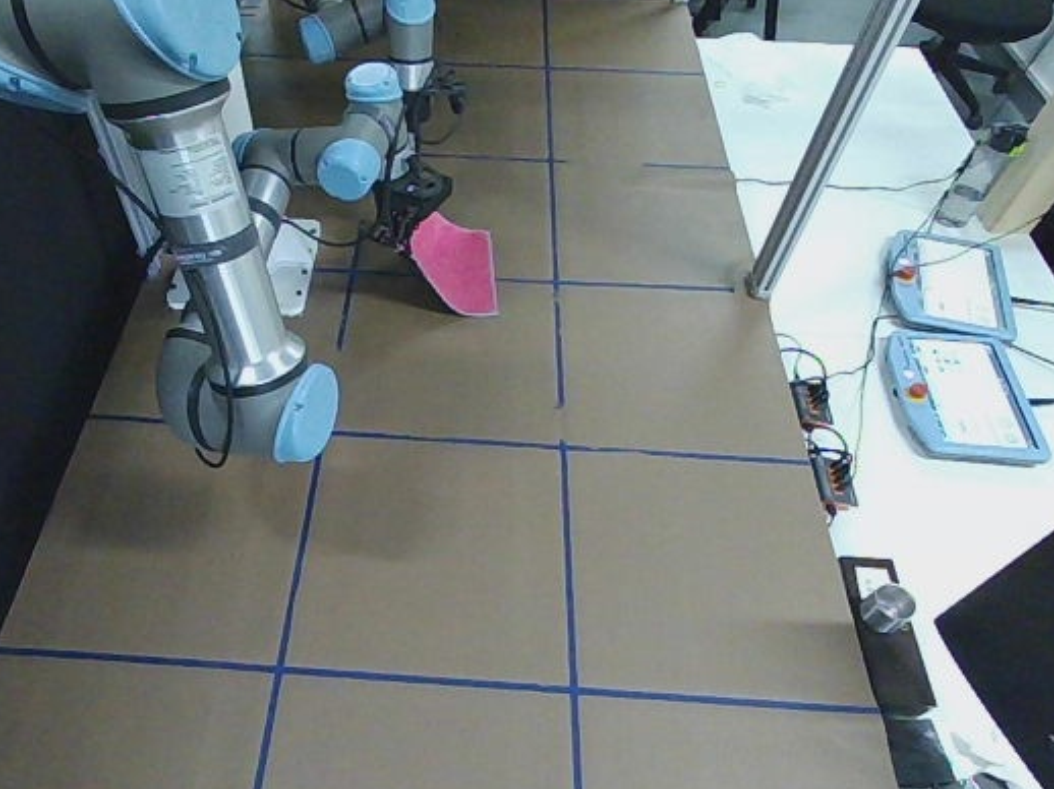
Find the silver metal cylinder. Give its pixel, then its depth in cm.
(886, 609), 108.1 cm
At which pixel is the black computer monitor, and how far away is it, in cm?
(1010, 637), 88.9 cm
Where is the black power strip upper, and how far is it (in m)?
(810, 395), 1.381 m
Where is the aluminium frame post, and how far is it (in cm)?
(812, 188), 123.3 cm
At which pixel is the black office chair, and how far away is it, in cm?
(977, 74), 344.0 cm
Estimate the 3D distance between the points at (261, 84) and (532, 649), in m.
1.557
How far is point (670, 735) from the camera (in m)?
0.974
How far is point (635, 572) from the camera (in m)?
1.105
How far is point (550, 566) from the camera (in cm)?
111.2
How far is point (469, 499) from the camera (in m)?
1.177
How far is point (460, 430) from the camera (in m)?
1.260
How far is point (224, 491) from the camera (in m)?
1.187
